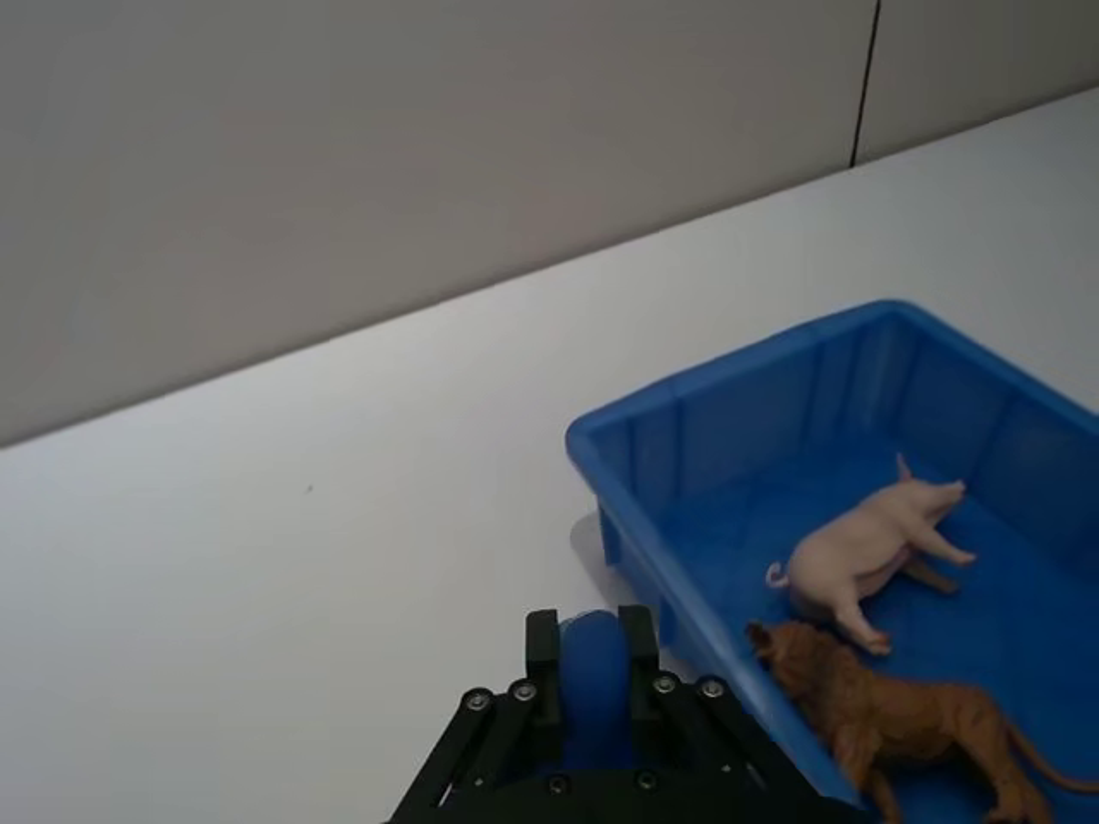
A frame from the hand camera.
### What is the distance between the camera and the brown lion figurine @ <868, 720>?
Roughly 20.9cm.

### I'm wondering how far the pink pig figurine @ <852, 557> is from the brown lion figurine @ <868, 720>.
Roughly 6.2cm.

